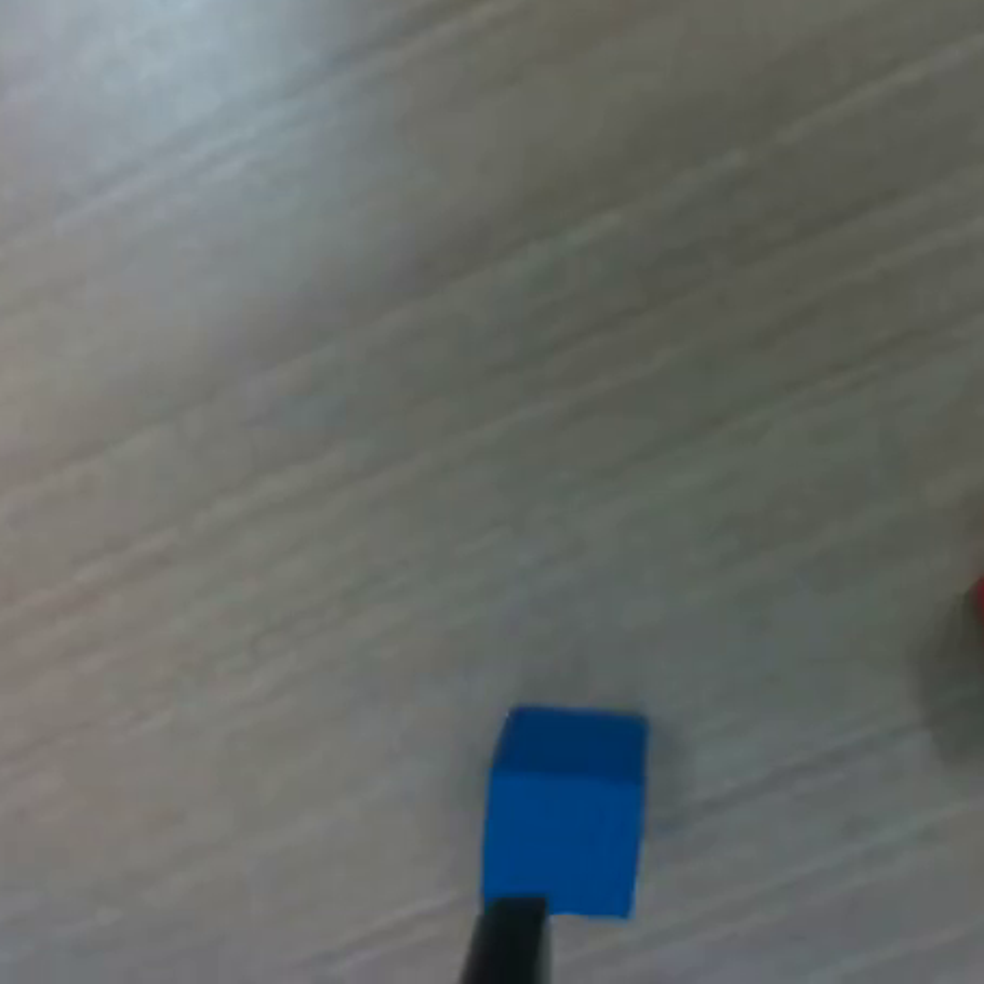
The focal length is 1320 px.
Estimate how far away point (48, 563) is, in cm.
23.6
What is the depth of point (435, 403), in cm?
22.6
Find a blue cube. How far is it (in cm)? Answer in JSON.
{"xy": [563, 827], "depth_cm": 21.7}
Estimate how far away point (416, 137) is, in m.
0.214
